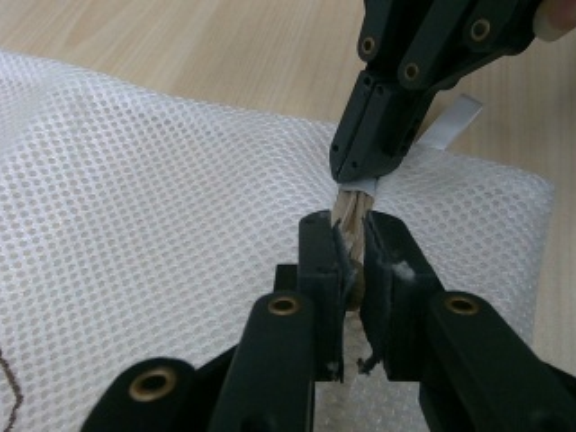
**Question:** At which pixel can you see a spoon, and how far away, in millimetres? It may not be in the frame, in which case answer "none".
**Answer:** none

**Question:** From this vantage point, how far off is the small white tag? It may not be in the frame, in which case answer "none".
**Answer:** About 155 mm from the camera.

